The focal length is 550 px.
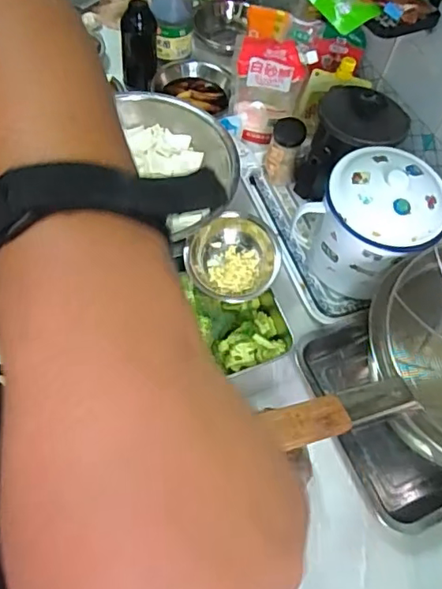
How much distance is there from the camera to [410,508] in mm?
708

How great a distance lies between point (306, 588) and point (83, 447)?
0.591m

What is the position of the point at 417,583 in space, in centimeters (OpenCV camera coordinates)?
(22.0, 31.4, 68.1)

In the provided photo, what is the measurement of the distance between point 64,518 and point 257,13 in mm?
993

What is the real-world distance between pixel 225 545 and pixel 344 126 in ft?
2.437

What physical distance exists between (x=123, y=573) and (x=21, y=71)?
0.210 m

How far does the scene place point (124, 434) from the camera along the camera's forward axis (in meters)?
0.163

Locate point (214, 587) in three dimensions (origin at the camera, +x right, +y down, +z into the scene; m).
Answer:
(-0.002, 0.072, 0.153)

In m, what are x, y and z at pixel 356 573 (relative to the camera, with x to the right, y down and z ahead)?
(0.151, 0.304, 0.680)

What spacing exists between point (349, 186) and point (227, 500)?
0.632 m

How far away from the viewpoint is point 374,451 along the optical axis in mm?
756

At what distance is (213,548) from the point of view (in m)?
0.157

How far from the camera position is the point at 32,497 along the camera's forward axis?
0.161m

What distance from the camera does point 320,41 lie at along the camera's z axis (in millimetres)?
918

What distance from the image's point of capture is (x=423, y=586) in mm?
680

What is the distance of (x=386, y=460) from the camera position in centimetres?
74.7

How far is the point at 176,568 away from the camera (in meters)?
0.154
